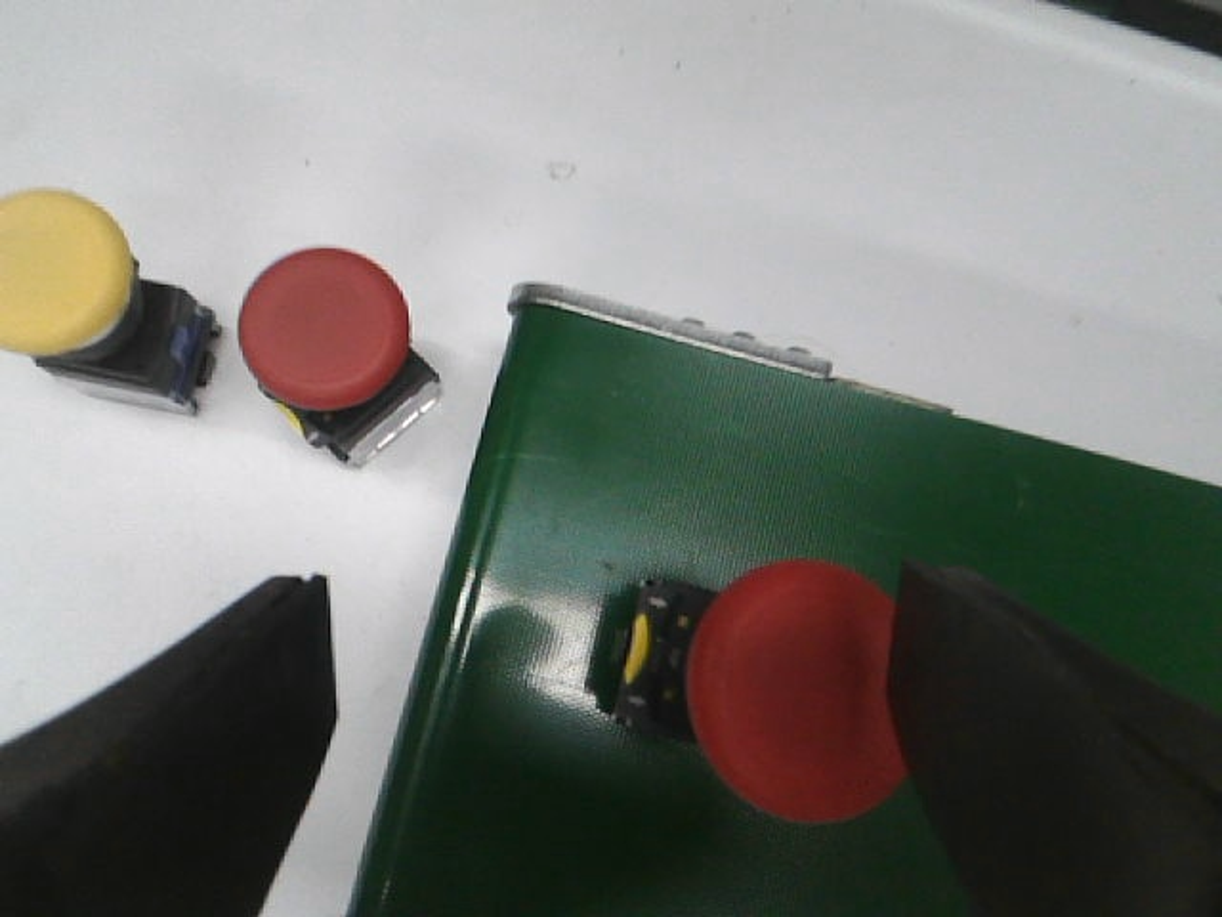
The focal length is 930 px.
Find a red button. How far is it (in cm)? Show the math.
Pixel: (783, 684)
Opposite edges: (784, 560), (802, 821)
Span in pixels = √((802 - 784)² + (821 - 560)²) = 262 px
Actual span ≈ 3.8 cm
Depth = focal length · actual span / span in pixels = 930 · 3.8 / 262 = 13.5 cm
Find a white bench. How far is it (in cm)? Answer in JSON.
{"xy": [764, 172], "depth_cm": 31.9}
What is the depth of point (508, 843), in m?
0.201
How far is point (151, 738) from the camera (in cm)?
7.5
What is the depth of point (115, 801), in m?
0.070
